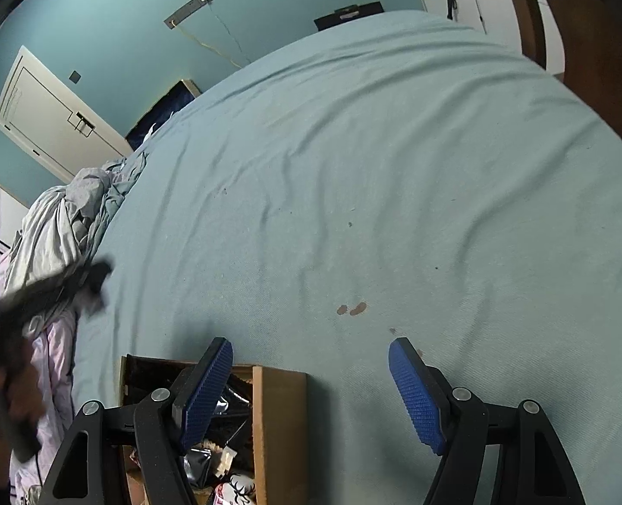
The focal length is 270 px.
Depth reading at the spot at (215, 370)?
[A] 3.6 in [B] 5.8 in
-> [A] 3.6 in
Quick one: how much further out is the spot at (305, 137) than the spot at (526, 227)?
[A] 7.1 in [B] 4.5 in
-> [A] 7.1 in
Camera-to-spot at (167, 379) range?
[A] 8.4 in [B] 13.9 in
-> [A] 8.4 in
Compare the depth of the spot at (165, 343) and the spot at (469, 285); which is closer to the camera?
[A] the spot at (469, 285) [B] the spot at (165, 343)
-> [A] the spot at (469, 285)
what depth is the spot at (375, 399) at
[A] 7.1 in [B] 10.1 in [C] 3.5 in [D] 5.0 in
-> [A] 7.1 in
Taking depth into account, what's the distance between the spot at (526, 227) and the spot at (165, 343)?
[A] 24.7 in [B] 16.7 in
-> [B] 16.7 in
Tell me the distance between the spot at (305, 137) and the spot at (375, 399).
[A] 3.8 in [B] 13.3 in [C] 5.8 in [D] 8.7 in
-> [B] 13.3 in
